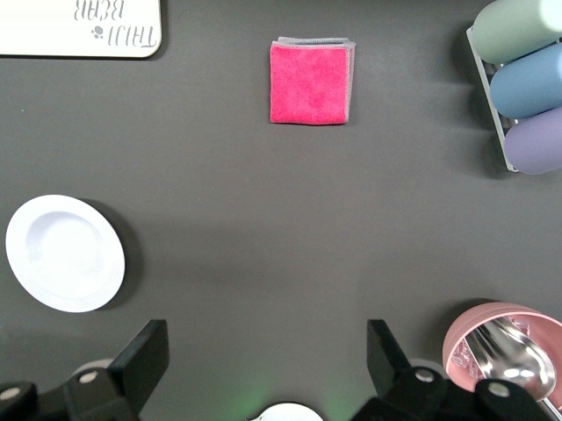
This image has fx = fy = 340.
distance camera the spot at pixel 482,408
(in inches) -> 3.7 in
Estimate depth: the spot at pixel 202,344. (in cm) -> 63.8 cm
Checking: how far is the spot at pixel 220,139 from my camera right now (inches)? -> 21.7 in
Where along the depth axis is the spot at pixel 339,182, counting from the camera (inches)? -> 21.6 in
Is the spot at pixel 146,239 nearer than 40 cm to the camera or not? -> no
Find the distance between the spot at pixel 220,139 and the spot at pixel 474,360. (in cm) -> 55.4 cm
